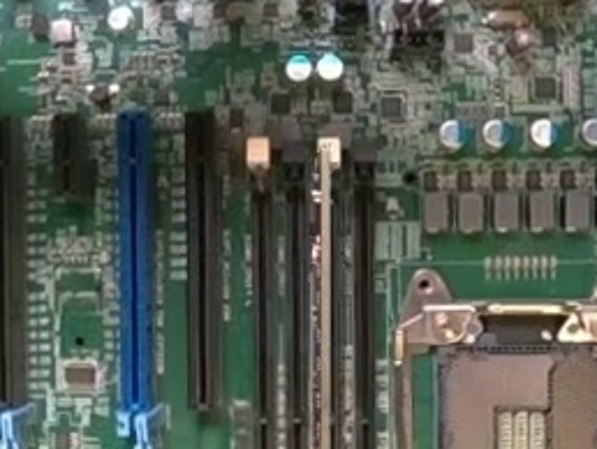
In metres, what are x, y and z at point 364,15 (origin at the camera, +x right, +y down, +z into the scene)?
(0.019, -0.061, 0.270)

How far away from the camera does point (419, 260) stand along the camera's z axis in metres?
0.280

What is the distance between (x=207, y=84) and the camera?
0.284m

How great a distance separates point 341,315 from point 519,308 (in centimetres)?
5.3

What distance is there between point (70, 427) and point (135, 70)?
0.372ft

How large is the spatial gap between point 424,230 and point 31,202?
4.82 inches

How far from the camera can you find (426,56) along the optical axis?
28.2 cm

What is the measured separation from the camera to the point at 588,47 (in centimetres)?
28.1

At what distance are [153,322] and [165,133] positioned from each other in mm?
59

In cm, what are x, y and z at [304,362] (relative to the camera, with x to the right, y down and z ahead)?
(0.2, 4.2, 27.8)

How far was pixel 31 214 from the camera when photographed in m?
0.283

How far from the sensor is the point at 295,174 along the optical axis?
0.271 metres

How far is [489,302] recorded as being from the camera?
277mm

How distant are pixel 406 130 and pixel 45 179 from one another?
0.371ft

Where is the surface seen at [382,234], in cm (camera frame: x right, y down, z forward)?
(2.6, 0.3, 28.1)

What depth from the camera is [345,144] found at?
0.906 feet

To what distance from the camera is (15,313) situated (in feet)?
0.910

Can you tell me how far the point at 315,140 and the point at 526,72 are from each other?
67mm
